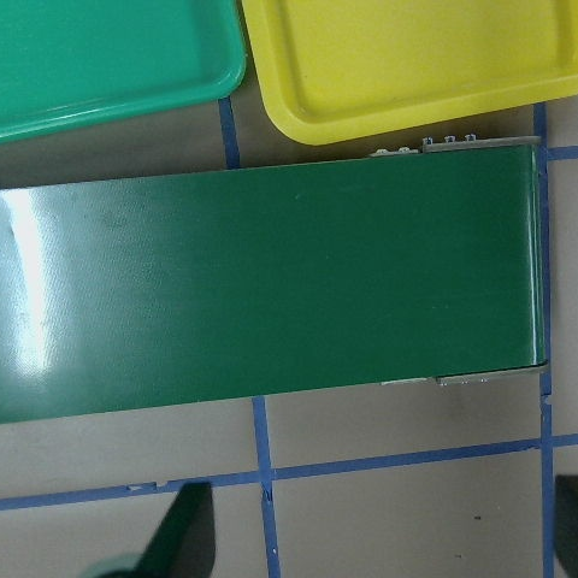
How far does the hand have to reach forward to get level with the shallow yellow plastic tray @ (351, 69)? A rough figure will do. 27cm along the approach axis.
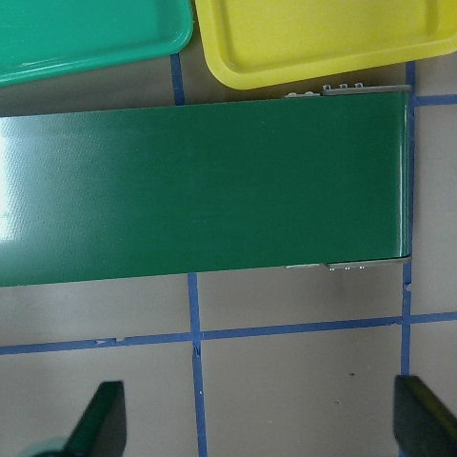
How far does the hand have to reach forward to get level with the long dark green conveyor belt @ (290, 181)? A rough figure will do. 25cm along the approach axis.
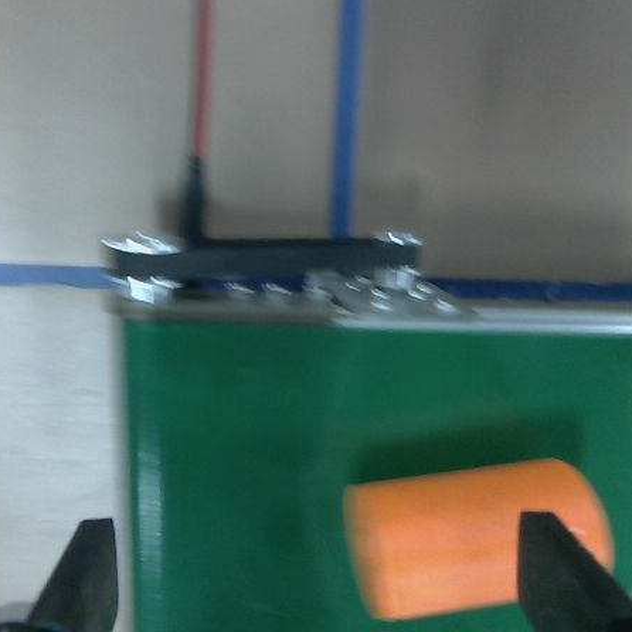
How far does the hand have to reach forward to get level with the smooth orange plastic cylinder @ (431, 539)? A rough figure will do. 8cm along the approach axis.
